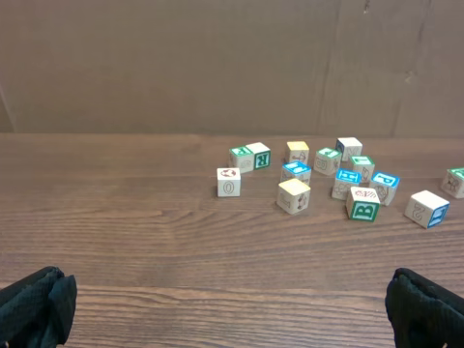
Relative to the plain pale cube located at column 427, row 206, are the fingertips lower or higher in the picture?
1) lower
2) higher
1) lower

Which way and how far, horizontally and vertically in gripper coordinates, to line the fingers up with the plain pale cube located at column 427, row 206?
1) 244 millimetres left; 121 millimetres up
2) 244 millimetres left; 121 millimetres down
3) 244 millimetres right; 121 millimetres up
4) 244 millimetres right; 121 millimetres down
4) 244 millimetres right; 121 millimetres down

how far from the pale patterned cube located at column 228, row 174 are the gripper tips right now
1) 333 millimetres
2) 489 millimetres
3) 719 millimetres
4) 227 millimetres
1) 333 millimetres

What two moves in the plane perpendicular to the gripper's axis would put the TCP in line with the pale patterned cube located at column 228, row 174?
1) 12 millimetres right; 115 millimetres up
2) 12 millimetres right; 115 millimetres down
2) 12 millimetres right; 115 millimetres down

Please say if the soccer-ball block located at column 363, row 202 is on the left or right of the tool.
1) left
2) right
2) right

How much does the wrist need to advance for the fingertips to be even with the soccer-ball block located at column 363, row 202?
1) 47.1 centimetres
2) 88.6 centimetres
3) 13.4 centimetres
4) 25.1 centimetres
4) 25.1 centimetres

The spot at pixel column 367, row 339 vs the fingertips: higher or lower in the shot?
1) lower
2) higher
1) lower

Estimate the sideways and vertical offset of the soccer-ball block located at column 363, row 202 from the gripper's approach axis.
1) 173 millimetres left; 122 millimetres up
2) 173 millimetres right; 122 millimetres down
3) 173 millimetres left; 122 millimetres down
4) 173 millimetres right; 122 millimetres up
2) 173 millimetres right; 122 millimetres down

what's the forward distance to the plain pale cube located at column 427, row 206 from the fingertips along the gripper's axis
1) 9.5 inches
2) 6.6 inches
1) 9.5 inches

